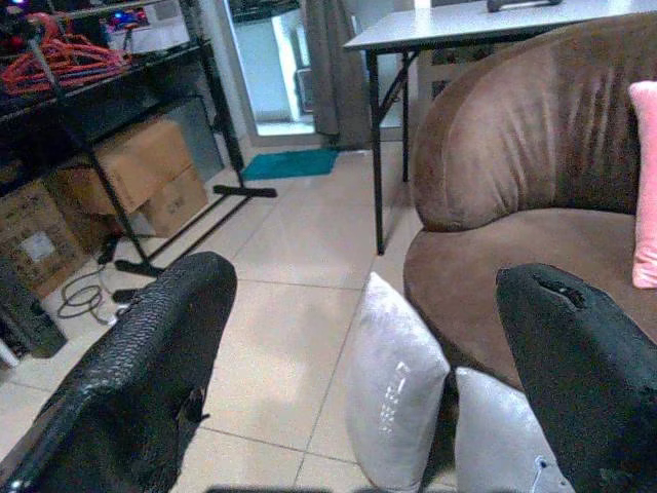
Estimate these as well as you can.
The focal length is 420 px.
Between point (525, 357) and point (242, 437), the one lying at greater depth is point (242, 437).
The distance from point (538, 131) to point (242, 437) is 97.6 centimeters.
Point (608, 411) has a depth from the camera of 6.4 centimeters.
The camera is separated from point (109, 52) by 125.2 centimeters.
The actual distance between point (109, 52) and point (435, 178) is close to 106.8 centimeters.
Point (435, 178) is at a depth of 87.0 centimeters.
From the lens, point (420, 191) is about 90.2 centimeters away.
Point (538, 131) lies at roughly 89.4 centimeters from the camera.
